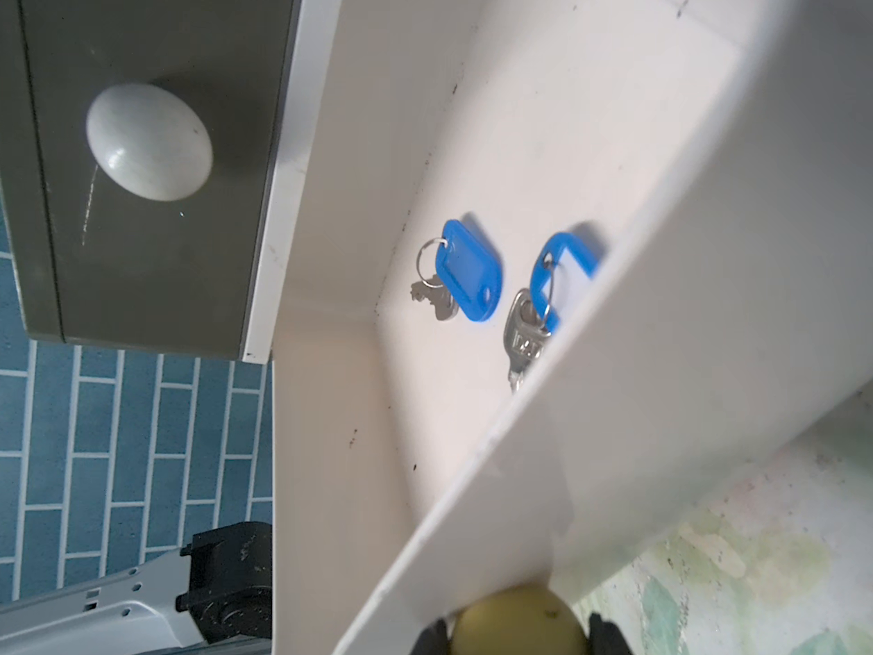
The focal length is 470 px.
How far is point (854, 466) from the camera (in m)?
0.14
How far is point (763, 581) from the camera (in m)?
0.16
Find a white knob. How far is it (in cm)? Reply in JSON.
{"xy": [147, 133], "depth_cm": 13.0}
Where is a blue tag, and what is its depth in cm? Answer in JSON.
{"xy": [466, 258], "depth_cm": 17.3}
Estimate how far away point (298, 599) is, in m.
0.17
